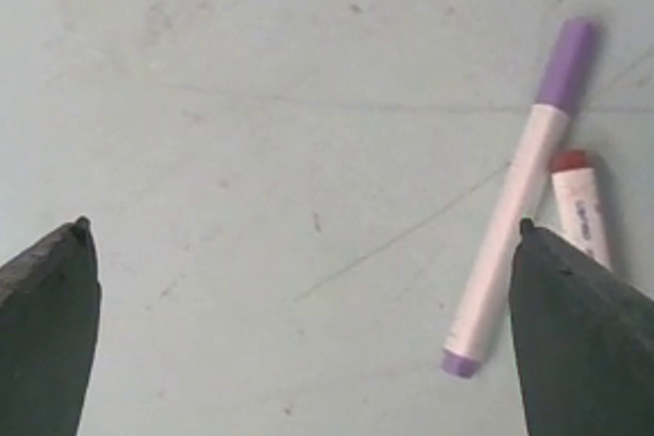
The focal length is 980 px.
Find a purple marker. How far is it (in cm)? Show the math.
Position in the image: (482, 305)
Endpoints: (456, 375), (585, 21)
Apparent span = sqrt((585 - 456)^2 + (375 - 21)^2) = 377 px
Physical span ≈ 12.2 cm
Depth = focal length * physical span / apparent span = 980 * 12.2 / 377 = 31.7 cm
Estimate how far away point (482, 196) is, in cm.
32.8
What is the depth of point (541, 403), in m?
0.128
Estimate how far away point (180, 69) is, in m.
0.355
